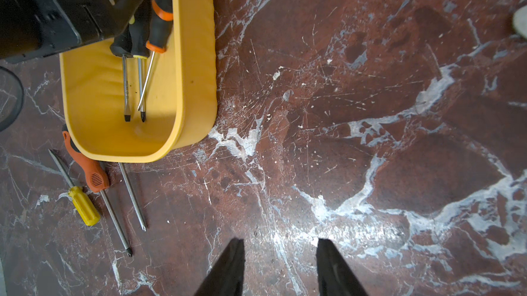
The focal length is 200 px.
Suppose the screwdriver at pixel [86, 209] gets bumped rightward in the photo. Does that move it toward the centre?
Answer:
yes
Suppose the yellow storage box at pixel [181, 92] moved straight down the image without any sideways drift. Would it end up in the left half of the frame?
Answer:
yes
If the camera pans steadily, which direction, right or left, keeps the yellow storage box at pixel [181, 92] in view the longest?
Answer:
left
